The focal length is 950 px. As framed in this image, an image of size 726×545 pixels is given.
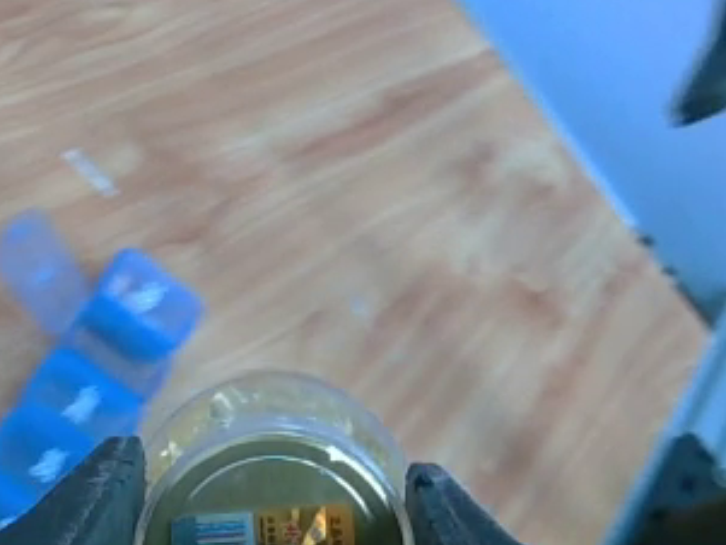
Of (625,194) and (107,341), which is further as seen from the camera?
(625,194)

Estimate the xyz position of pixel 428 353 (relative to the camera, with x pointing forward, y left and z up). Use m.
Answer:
(0.479, -0.032, -0.041)

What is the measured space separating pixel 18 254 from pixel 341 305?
0.597 ft

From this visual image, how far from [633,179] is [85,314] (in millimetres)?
551

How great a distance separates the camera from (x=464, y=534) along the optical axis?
0.11 meters

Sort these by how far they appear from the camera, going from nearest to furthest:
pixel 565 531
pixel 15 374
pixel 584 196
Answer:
pixel 15 374
pixel 565 531
pixel 584 196

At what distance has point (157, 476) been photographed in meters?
0.13

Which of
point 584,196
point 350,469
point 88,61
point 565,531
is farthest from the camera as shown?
point 584,196

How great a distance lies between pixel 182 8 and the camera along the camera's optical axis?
49.0 cm

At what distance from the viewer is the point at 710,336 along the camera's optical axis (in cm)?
69.6

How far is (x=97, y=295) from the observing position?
0.34m

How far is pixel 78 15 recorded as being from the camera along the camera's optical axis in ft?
1.44

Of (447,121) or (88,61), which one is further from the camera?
(447,121)

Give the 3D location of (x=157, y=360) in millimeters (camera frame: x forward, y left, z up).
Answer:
(352, 78, -33)

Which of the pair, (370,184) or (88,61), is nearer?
(88,61)

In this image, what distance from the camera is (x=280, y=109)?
501 mm

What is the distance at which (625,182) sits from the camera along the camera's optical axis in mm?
783

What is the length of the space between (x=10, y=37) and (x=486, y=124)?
32.5cm

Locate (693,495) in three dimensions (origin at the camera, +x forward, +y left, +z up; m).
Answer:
(0.555, -0.192, -0.130)

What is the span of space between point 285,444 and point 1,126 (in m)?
0.30

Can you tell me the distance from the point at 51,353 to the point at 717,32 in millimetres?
223

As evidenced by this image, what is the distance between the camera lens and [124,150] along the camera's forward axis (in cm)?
41.5

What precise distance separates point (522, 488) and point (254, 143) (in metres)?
0.22
